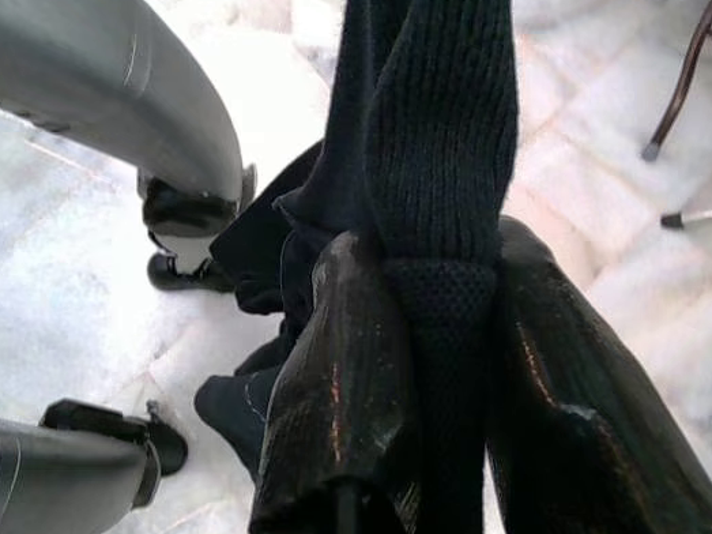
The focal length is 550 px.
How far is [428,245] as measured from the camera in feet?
0.232

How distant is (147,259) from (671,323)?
833 millimetres

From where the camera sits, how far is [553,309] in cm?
6.4

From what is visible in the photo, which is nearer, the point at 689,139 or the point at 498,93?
the point at 498,93

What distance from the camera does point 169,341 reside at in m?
0.795

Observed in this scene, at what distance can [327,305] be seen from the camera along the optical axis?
0.069 meters

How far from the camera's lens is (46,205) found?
33.48 inches

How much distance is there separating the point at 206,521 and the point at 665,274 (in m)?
0.805

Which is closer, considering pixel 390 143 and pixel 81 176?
pixel 390 143

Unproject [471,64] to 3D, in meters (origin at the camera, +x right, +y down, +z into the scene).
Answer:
(0.013, -0.023, 0.064)

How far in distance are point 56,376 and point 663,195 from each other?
1004 millimetres

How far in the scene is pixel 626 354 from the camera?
0.062 m

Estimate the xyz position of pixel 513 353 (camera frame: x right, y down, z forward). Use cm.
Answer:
(1.8, 1.0, 6.3)

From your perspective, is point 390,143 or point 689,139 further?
point 689,139

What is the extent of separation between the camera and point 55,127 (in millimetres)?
316

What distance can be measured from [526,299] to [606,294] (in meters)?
0.909

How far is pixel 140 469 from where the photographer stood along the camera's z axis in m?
0.457

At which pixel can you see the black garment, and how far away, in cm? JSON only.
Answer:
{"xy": [440, 108], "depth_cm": 6.6}
